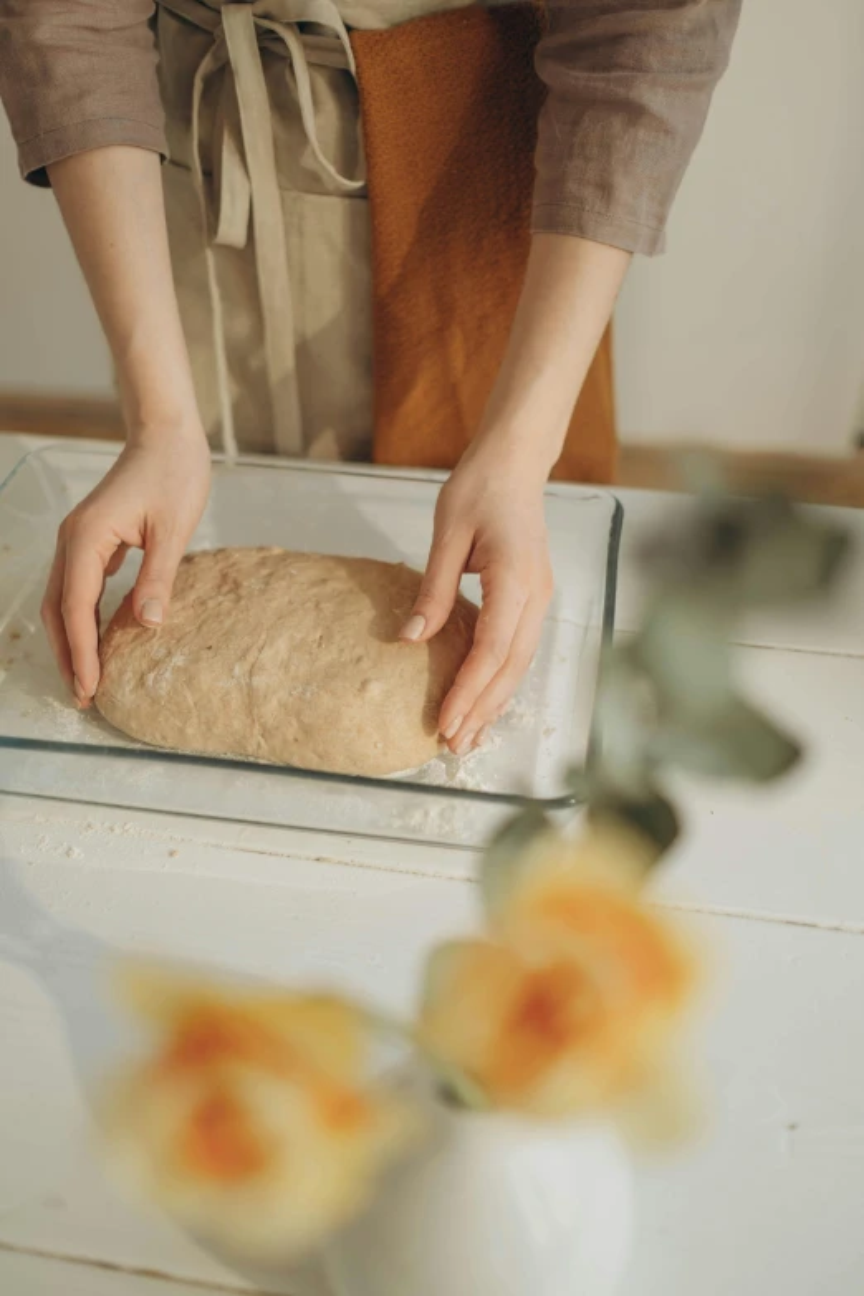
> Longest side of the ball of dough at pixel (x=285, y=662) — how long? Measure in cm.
Maybe 21.0 centimeters.
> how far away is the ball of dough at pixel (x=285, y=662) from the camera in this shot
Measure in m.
Approximately 0.907 meters.
